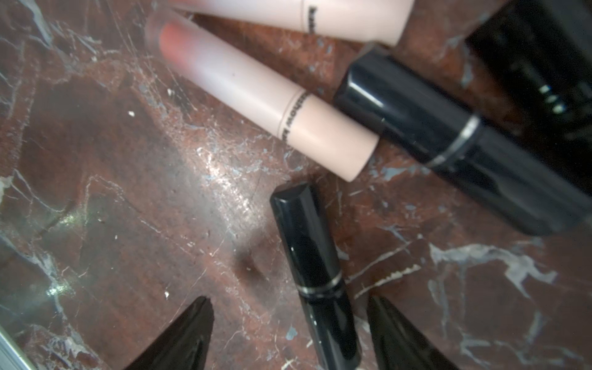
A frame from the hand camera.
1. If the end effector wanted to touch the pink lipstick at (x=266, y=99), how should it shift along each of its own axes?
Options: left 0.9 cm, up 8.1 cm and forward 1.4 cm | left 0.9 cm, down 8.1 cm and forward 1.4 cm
left 0.9 cm, up 8.1 cm and forward 1.4 cm
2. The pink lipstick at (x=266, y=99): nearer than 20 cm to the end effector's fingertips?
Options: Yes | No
Yes
